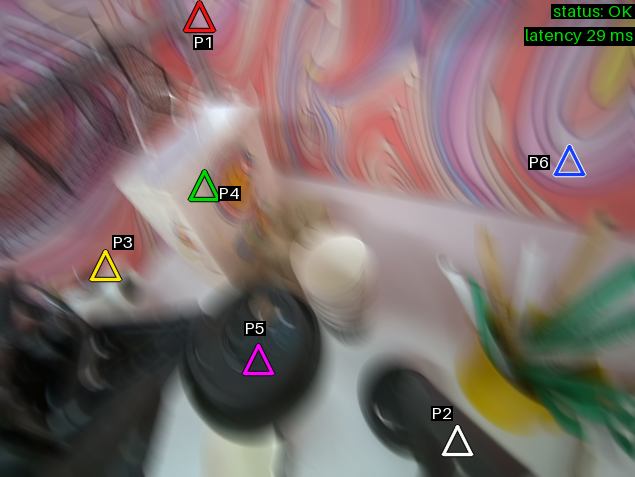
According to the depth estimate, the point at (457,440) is 7.7 centimeters from the camera.
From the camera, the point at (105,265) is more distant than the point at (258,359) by 42.5 centimeters.
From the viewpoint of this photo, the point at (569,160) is 48.6 centimeters away.
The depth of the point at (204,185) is 36.9 centimeters.
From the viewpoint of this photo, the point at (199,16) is 58.9 centimeters away.
